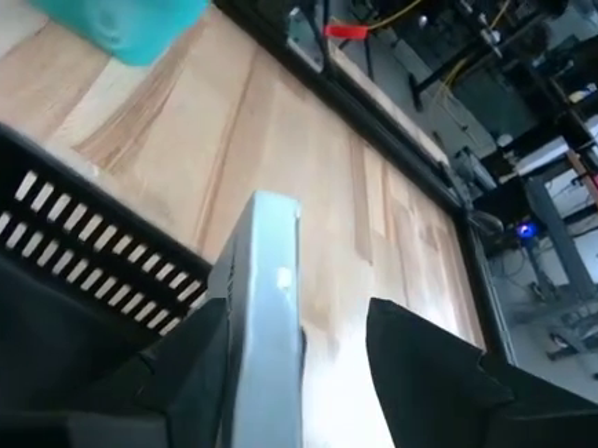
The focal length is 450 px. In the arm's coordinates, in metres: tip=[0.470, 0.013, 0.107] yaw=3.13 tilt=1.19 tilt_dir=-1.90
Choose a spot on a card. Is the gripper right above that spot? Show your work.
Card: pixel (273, 317)
Spot straight below the gripper: (111, 442)
Gap right in the picture ~ -0.011 m (measured in the arm's xy plane; from this camera angle, the point appears right of the landing spot)
Gap up in the picture ~ -0.003 m
Picture right, in the arm's axes = (cos(yaw), sin(yaw)) = (cos(3.13), sin(3.13)) = (-1.000, 0.012)
Picture up, in the arm's axes = (-sin(yaw), cos(yaw)) = (-0.012, -1.000)
Move = gap right * picture right + gap up * picture up = -0.011 * (-1.000, 0.012) + (-0.003) * (-0.012, -1.000) = (0.011, 0.003) m
Target = tip + move = (0.470, 0.013) + (0.011, 0.003) = (0.481, 0.016) m
Length of the move = sqrt(0.011**2 + 0.003**2) = 0.011 m
Lined up (within 0.02 m)? 0.011 < 0.02, so yes
